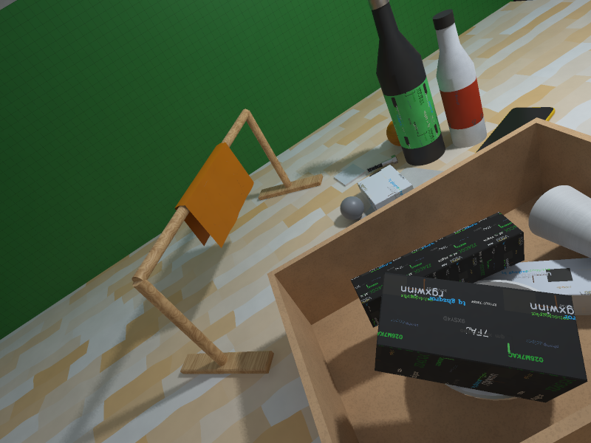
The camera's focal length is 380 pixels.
Of the two, the spot at pixel (168, 311) and the bottle near (406, 90), which is closest to the camera?
(A) the bottle near (406, 90) (B) the spot at pixel (168, 311)
Answer: B
Of the two, the spot at pixel (194, 380) and the tile near (349, 174), which is closest to the camera?
(A) the spot at pixel (194, 380) (B) the tile near (349, 174)
Answer: A
Of the two, the ball near (352, 207) and the spot at pixel (93, 165), which is closest to the camera?
(A) the ball near (352, 207) (B) the spot at pixel (93, 165)
Answer: A
Of the two, the spot at pixel (308, 300) and the box near (384, 187), which is closest to the camera?
(A) the spot at pixel (308, 300) (B) the box near (384, 187)
Answer: A
Of the two, the spot at pixel (184, 169) and the spot at pixel (224, 185), which is closest to the camera?
(A) the spot at pixel (224, 185) (B) the spot at pixel (184, 169)
Answer: A
Need depth of the spot at pixel (558, 238) from the camera.
(A) 8.0 in (B) 16.3 in
Answer: B
Next, the distance between the bottle near (406, 90) and the spot at pixel (184, 169).
(A) 11.0 in (B) 22.8 in (C) 2.6 in (D) 5.3 in
Answer: B
